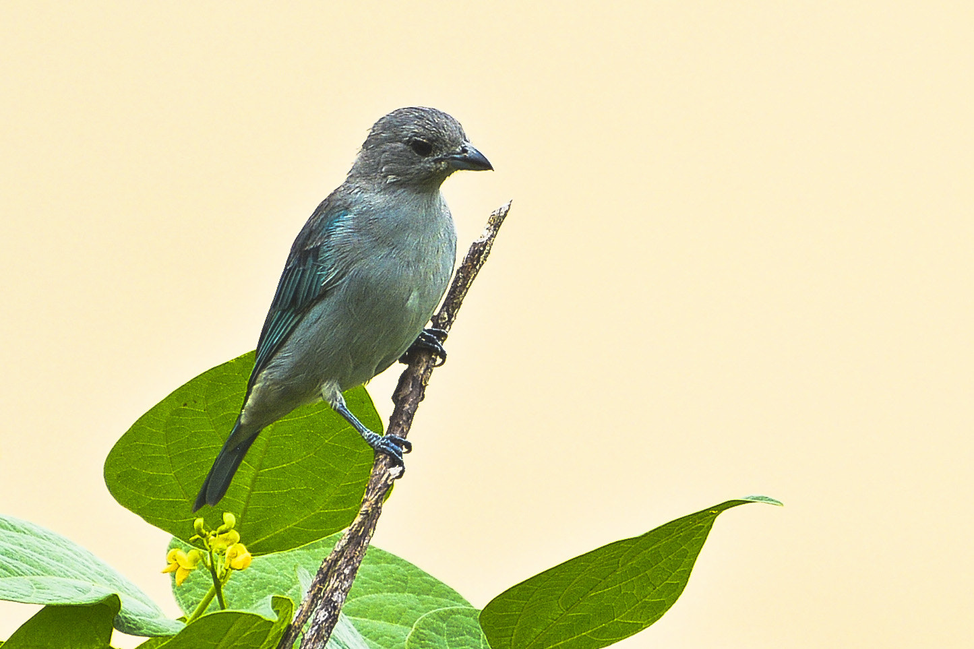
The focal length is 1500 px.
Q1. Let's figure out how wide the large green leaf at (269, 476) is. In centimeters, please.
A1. 7.8 cm.

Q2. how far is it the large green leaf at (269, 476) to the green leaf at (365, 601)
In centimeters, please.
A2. 5.4 cm.

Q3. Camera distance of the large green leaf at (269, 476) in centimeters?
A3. 45.6 cm.

